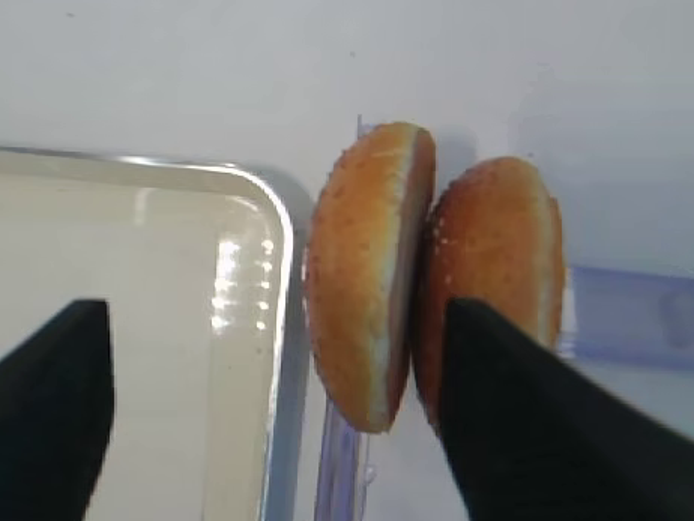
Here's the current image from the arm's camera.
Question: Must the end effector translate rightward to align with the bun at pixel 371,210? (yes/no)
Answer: yes

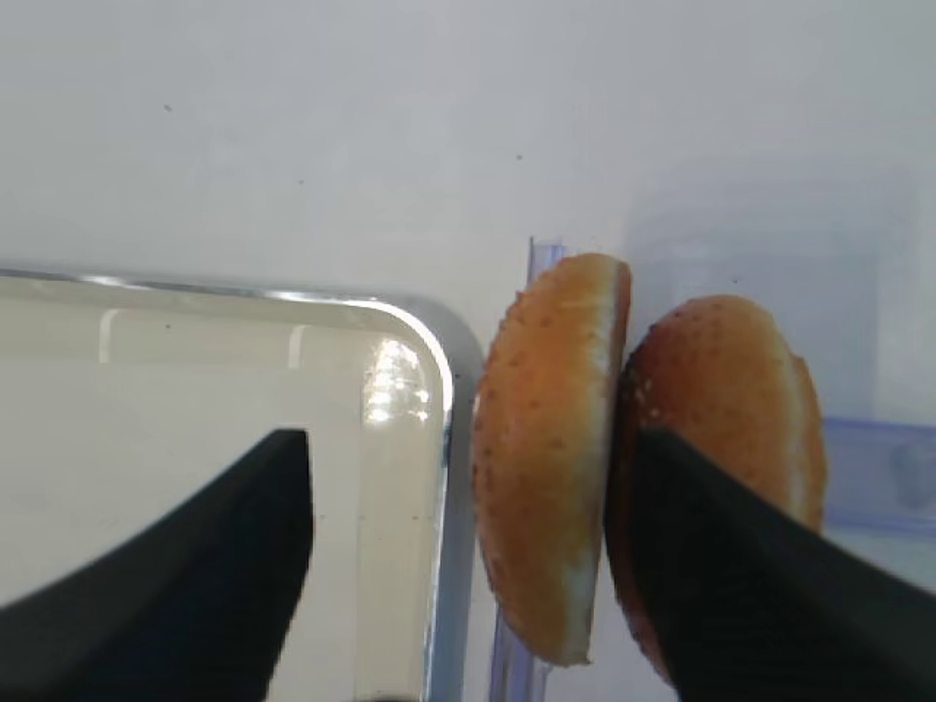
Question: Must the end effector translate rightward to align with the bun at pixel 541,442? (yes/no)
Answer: yes

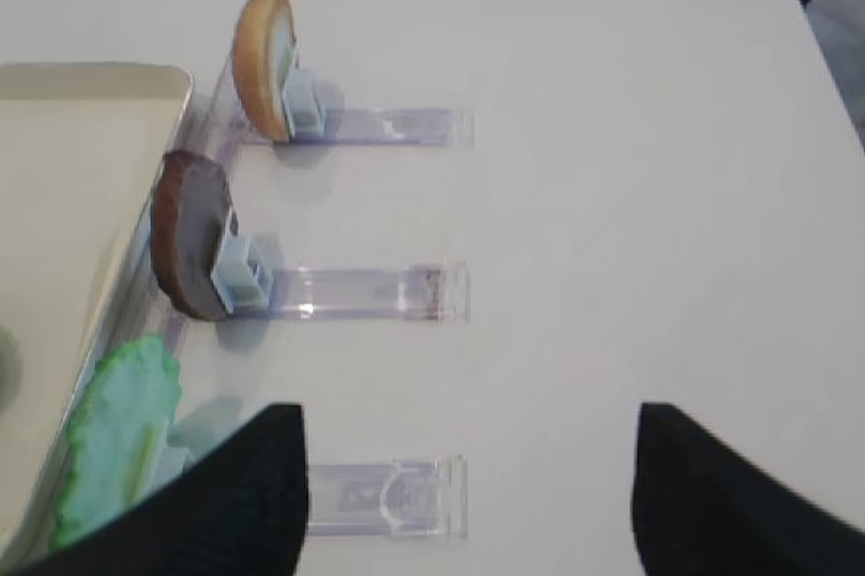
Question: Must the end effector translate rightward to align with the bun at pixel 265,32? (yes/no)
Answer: no

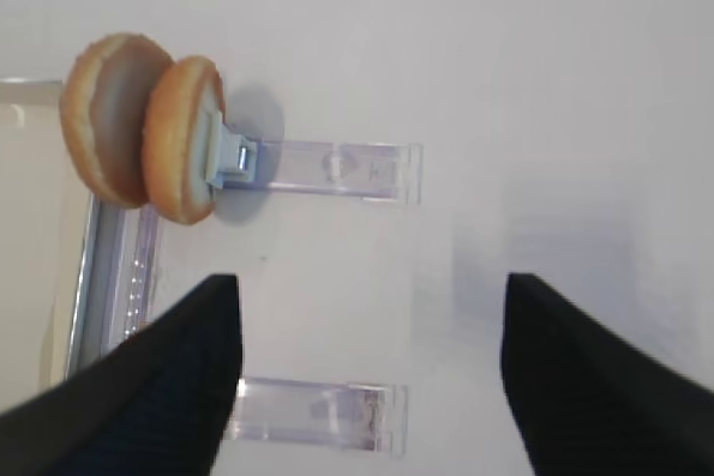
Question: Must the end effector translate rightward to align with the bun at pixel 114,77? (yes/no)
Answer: no

